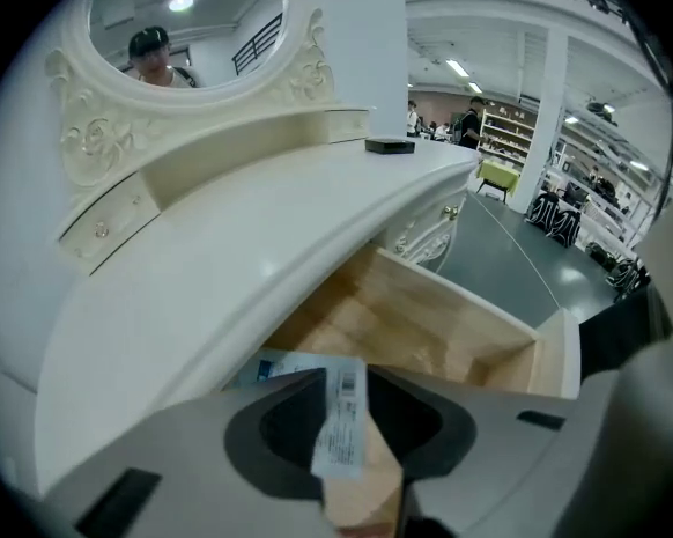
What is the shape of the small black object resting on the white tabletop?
The small black object is flat and box-like.
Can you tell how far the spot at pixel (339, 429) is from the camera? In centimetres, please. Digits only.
12.8
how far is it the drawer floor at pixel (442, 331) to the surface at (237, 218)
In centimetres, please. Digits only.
22.9
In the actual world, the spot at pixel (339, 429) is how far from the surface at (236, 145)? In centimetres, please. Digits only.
51.9
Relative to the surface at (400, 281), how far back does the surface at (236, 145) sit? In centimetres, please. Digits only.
15.1
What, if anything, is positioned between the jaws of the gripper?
A packet with a pale printed label
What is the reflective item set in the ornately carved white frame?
A mirror
